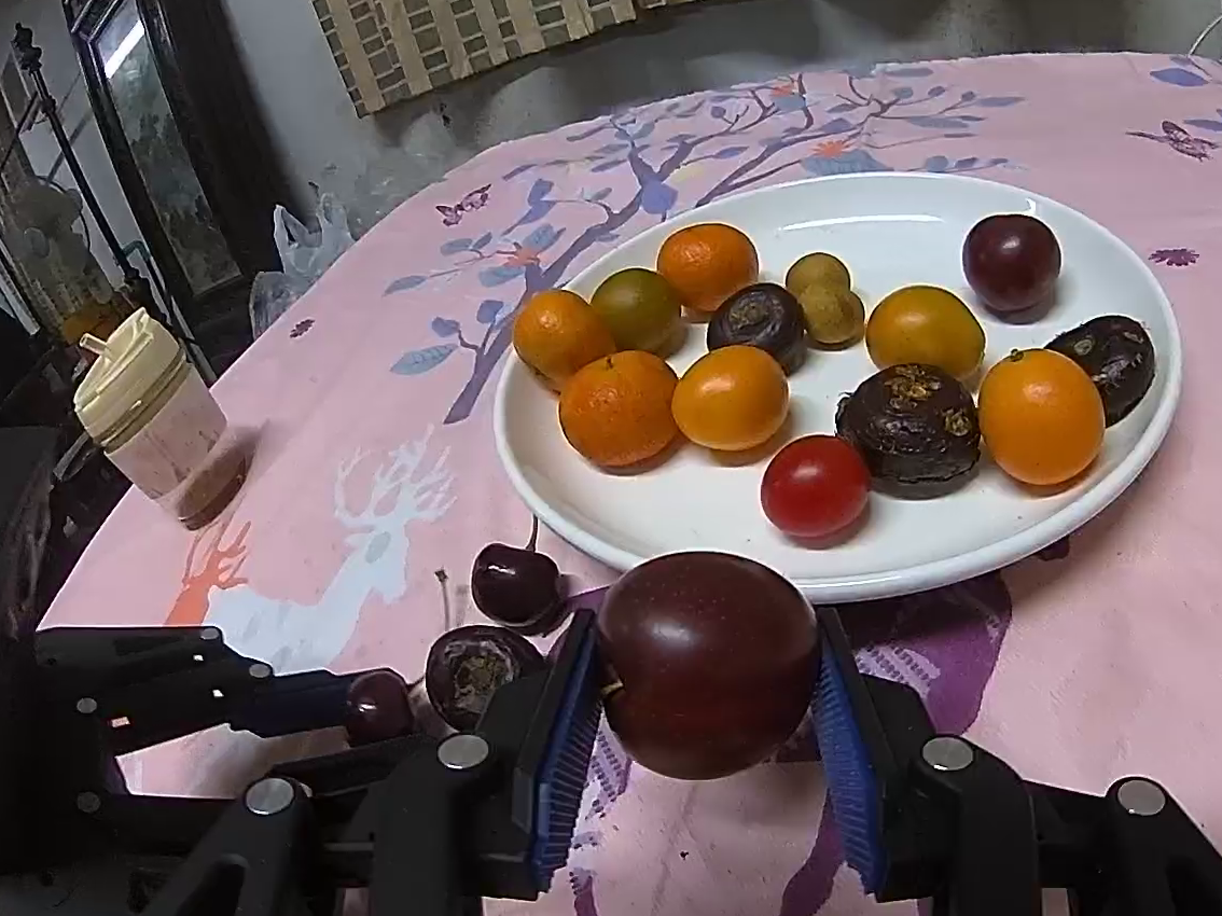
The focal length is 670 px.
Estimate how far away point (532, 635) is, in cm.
20.6
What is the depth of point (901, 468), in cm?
18.7
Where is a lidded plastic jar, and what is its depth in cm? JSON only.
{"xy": [155, 417], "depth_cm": 27.7}
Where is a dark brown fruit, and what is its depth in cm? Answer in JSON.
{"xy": [478, 670], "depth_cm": 17.6}
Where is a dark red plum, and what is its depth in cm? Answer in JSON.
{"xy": [707, 665], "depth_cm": 9.5}
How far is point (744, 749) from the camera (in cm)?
10.0
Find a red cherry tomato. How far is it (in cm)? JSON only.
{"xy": [815, 484], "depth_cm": 17.9}
